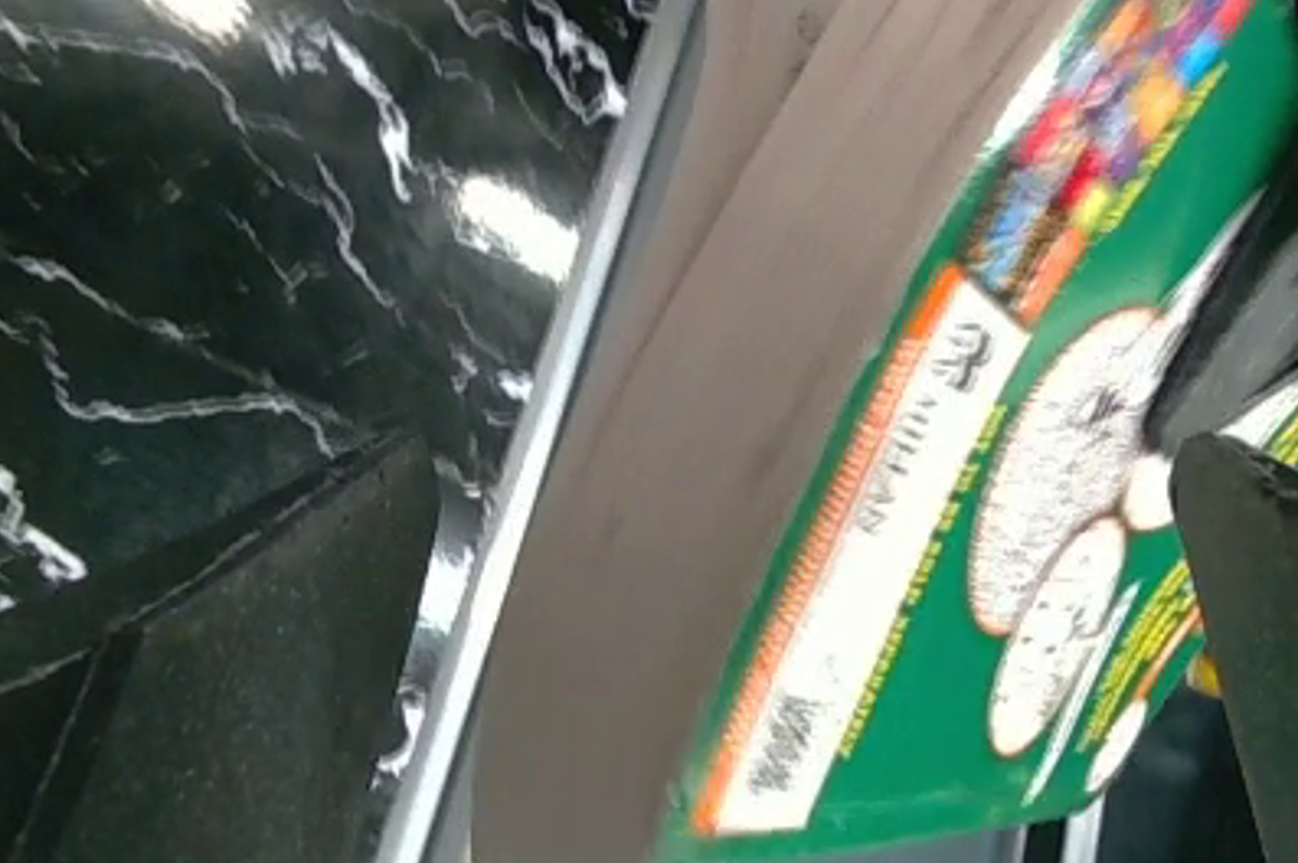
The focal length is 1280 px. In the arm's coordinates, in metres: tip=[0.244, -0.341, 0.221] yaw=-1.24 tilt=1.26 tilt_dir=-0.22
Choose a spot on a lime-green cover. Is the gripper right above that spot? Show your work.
Lime-green cover: at (972, 626)
Where the gripper would land: (812, 458)
Offset right in the picture ≈ 0.039 m
Offset up in the picture ≈ -0.025 m
Picture right, in the arm's axes = (cos(yaw), sin(yaw)) = (cos(-1.24), sin(-1.24)) = (0.325, -0.946)
Picture up, in the arm's axes = (-sin(yaw), cos(yaw)) = (0.946, 0.325)
Move = offset right * picture right + offset up * picture up = 0.039 * (0.325, -0.946) + (-0.025) * (0.946, 0.325) = (-0.011, -0.045) m
Target = tip + move = (0.244, -0.341) + (-0.011, -0.045) = (0.233, -0.386) m
Length of the move = sqrt((-0.011)^2 + (-0.045)^2) = 0.046 m
Lined up (within 0.02 m)? 0.046 >= 0.02, so no
